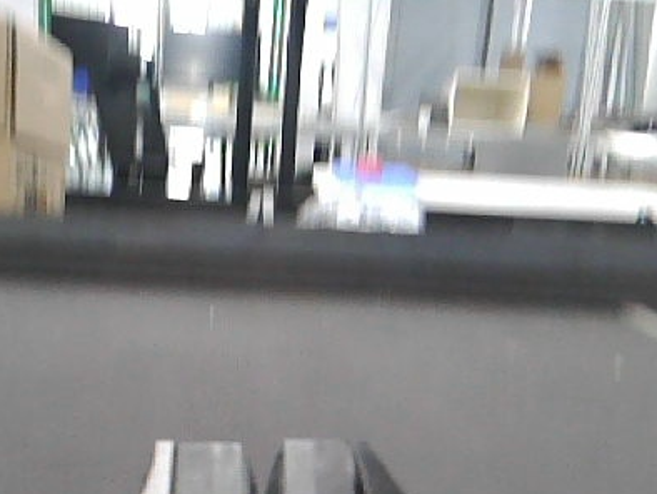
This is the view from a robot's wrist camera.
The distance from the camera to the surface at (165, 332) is 76.5 cm.
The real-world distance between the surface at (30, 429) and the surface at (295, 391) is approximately 20.6 cm.
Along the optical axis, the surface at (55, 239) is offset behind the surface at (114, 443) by 37.1 cm.
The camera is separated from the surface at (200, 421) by 58.3 cm.
